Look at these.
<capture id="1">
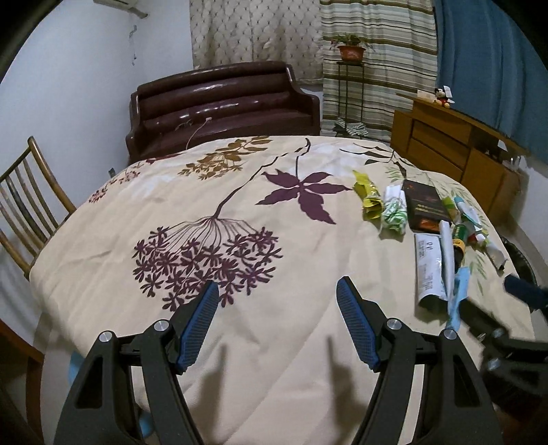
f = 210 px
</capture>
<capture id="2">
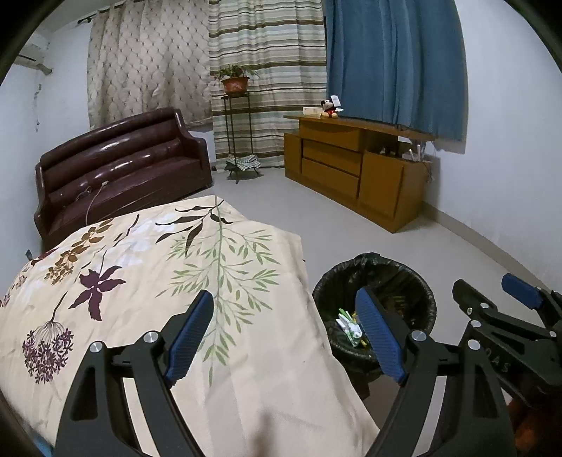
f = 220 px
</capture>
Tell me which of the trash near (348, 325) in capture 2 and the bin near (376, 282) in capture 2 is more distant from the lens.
The bin.
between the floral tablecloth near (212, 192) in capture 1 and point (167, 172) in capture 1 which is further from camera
Point (167, 172) in capture 1.
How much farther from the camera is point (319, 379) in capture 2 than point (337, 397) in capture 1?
7.0 centimetres.
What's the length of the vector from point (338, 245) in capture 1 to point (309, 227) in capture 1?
3.8 centimetres.
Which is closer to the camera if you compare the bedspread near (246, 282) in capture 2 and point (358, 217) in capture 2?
The bedspread near (246, 282) in capture 2.
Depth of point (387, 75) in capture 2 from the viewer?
128.7 centimetres.
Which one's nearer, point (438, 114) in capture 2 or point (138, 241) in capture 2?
Point (138, 241) in capture 2.
